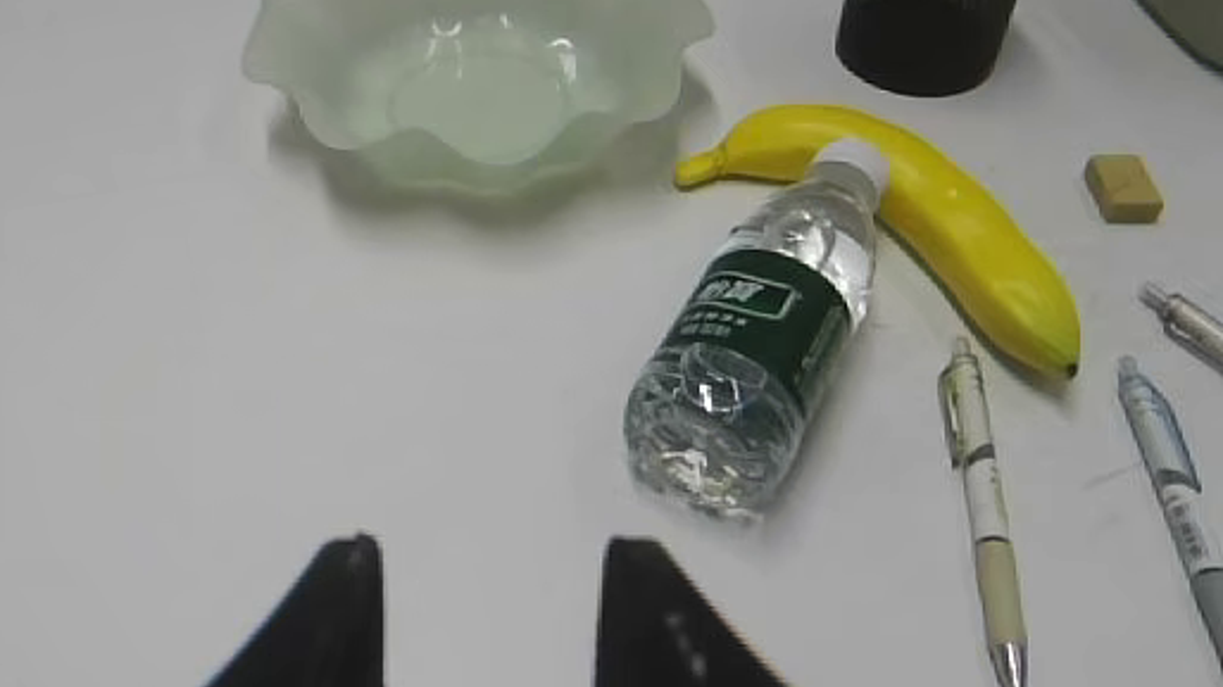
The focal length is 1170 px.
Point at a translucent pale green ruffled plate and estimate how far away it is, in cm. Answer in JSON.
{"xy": [465, 41], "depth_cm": 61.2}
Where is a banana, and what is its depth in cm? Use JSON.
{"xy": [941, 210], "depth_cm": 47.3}
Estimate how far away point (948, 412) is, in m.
0.44
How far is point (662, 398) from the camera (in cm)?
39.2
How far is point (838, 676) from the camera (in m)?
0.37
